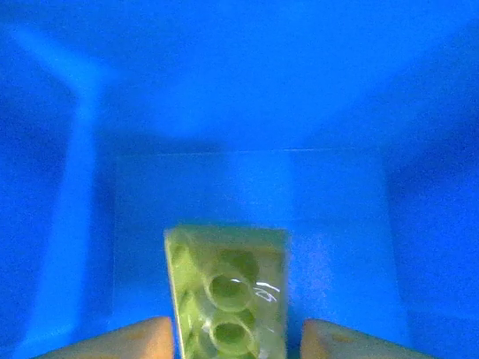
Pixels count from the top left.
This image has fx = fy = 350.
How far are the pincers' tips from the lime brick near column 227, row 283? (Unit: mm)
I estimate 15 mm.
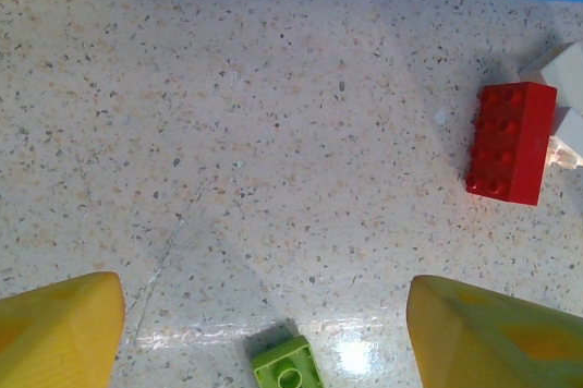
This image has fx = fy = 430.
How far are the pincers' tips from the green lego near column 289, row 377? (Unit: mm)
I estimate 154 mm.
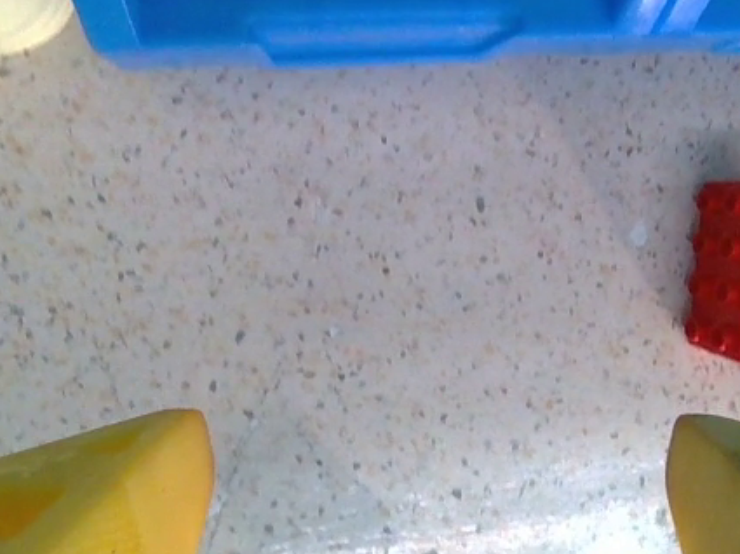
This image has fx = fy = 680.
How far are the pincers' tips from the tray near column 378, row 9? (Unit: mm)
I estimate 123 mm.
